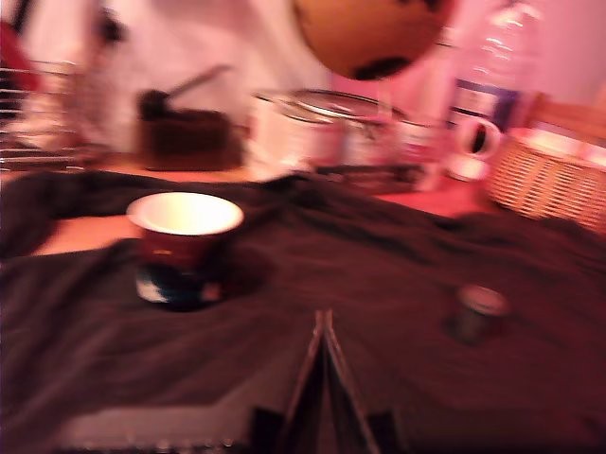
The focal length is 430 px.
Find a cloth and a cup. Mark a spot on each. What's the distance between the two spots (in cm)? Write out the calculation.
Cloth: pixel (318, 245), depth ≈ 49.9 cm
Cup: pixel (196, 267), depth ≈ 33.9 cm
Difference in the image plane ≈ 10.2 cm
Depth difference = 49.9 - 33.9 = 16.0 cm
Total distance = sqrt(difference in the image plane^2 + depth difference^2) = sqrt(10.2^2 + 16.0^2) = 19.0 cm
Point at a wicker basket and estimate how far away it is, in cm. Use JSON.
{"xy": [537, 183], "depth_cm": 66.1}
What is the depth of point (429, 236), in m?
0.515
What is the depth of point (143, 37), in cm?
62.9
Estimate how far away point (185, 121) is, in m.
0.641
